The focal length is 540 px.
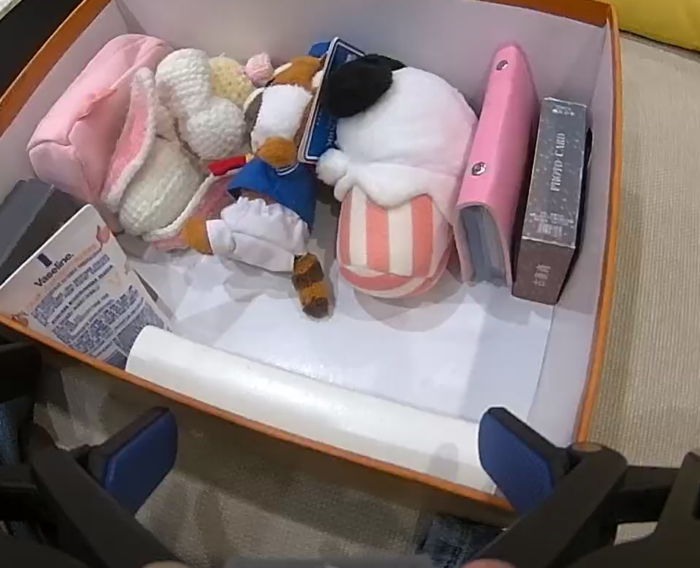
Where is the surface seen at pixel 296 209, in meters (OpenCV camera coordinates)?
(-0.027, -0.038, 0.283)

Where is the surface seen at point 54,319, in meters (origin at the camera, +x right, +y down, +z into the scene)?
(-0.130, 0.015, 0.222)

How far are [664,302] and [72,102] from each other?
35.2 cm

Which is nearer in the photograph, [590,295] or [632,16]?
[590,295]

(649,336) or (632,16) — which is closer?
(649,336)

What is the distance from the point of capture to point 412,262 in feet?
0.842

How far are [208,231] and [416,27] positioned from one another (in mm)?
155

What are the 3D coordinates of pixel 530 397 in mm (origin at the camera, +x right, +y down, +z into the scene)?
(91, 57, 265)

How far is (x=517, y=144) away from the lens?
0.831 ft

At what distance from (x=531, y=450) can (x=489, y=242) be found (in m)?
0.159

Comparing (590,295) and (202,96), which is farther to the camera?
(202,96)

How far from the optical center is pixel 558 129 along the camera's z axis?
10.34 inches

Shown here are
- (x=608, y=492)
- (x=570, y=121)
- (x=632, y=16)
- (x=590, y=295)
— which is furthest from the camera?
(x=632, y=16)

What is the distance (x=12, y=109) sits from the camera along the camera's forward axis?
0.270 m

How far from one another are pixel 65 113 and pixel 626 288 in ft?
1.076

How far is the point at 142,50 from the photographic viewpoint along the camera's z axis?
0.316 meters

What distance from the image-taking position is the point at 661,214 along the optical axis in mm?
305

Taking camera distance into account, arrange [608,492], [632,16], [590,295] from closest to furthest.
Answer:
[608,492], [590,295], [632,16]

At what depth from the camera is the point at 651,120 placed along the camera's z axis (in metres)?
0.346

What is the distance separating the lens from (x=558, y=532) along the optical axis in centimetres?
6.7

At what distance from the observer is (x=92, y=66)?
297mm

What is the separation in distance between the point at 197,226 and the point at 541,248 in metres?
0.172

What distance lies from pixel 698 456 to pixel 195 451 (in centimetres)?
23.9
